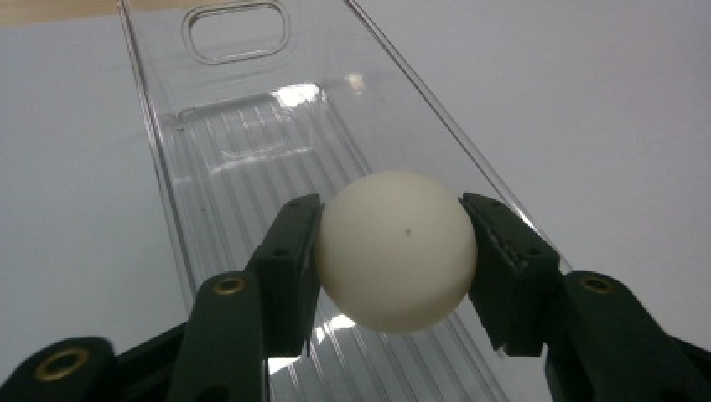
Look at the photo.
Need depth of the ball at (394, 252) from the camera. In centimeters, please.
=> About 7.9 cm.
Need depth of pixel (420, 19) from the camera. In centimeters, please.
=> About 30.5 cm.
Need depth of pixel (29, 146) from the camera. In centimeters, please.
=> About 19.9 cm.
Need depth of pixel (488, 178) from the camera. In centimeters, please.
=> About 21.7 cm.
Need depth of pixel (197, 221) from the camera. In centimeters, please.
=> About 18.3 cm.
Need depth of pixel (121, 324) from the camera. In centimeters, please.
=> About 15.4 cm.
